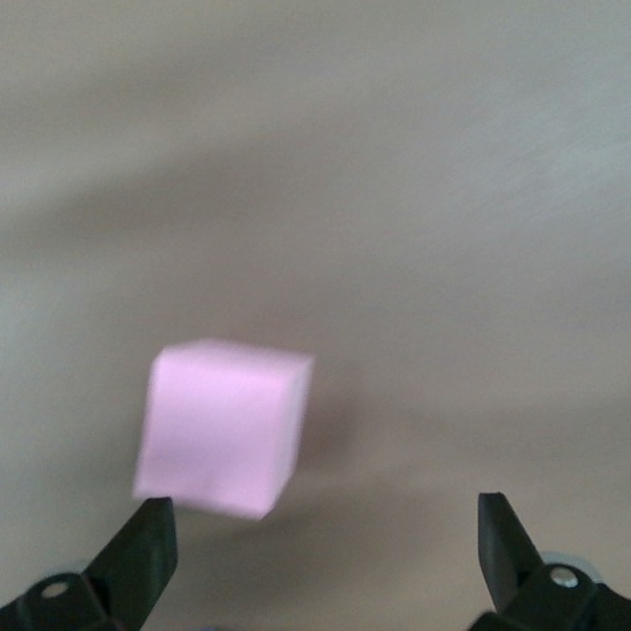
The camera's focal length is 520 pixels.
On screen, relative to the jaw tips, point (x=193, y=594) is lower.
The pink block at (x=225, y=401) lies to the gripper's left.
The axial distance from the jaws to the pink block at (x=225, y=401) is 2 inches.
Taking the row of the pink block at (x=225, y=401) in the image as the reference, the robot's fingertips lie below it.
